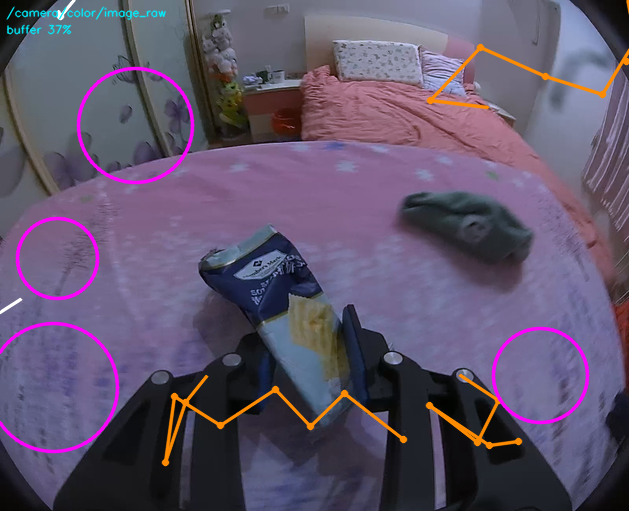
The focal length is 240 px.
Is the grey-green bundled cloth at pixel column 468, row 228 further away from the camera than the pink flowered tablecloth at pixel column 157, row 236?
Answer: no
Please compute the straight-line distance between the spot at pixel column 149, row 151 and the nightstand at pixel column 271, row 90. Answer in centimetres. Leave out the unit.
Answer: 92.6
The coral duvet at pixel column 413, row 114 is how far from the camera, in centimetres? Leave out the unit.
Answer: 102.0
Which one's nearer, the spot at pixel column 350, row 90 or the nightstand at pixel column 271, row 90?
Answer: spot at pixel column 350, row 90
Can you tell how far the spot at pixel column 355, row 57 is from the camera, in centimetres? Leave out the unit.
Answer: 127.3
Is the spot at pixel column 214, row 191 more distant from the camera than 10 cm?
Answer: yes
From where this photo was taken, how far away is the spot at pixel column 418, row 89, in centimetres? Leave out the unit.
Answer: 131.7
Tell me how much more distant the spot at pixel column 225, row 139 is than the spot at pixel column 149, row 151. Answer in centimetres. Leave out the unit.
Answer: 76.7
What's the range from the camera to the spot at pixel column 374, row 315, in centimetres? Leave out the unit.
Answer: 13.9
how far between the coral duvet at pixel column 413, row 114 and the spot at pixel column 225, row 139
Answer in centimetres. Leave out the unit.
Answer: 155.6
